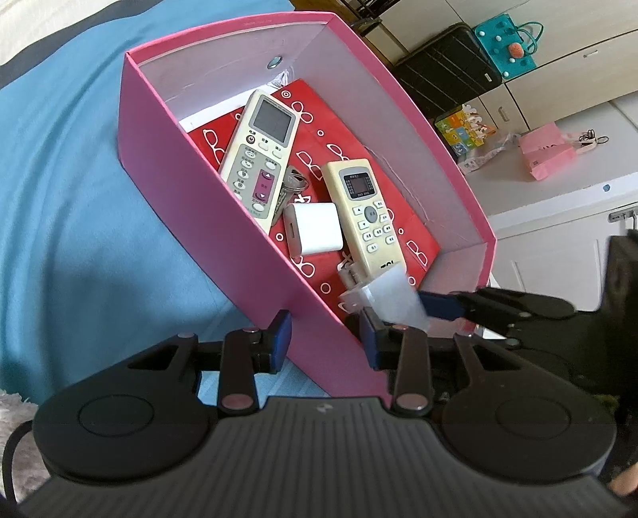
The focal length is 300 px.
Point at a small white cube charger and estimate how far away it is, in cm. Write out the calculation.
Position in the image: (315, 229)
Endpoints: (286, 234), (339, 223)
Apparent size = √((339 - 286)² + (234 - 223)²) = 54 px
Actual size ≈ 4.4 cm
Distance from the camera = focal length · actual size / apparent size = 300 · 4.4 / 54 = 24.4 cm
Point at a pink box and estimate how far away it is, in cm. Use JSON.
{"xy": [176, 159], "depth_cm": 12.6}
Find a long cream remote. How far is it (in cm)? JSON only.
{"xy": [261, 152], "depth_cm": 21.9}
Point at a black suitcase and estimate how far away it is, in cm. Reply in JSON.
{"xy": [447, 68], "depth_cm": 113.0}
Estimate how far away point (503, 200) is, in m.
1.249
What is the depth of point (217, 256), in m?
0.165
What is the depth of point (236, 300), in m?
0.196
